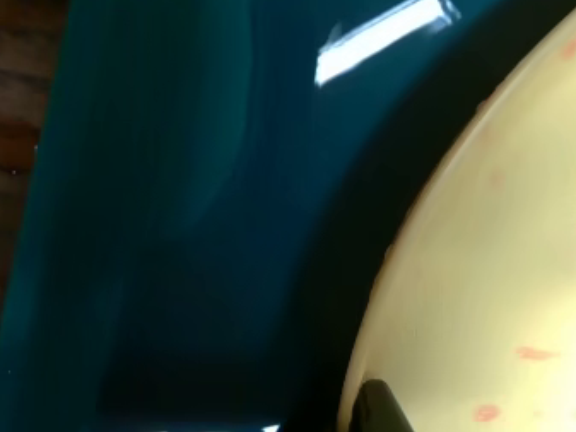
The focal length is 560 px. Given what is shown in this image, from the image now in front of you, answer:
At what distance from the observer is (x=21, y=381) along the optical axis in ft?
0.312

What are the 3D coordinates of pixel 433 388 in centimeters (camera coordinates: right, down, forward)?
(2.6, 3.1, 9.7)

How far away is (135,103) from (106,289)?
0.029 meters

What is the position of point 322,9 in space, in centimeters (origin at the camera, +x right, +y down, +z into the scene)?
(0.5, -3.0, 8.0)

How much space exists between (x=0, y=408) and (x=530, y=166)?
0.317 feet

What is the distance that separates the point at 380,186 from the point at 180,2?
0.040m

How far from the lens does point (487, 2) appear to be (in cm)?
8.2

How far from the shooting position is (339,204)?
3.49 inches

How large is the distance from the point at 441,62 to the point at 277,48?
0.084 ft

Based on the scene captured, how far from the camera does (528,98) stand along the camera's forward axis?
0.283 ft

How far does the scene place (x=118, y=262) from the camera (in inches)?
3.50

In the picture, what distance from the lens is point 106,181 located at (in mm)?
86

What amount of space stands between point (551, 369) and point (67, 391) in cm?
8.5

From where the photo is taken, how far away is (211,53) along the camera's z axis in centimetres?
8.1

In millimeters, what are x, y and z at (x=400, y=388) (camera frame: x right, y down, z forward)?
(20, 30, 97)

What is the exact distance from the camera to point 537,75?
85 mm

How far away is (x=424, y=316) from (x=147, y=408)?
4.9 centimetres

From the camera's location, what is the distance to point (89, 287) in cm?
9.0
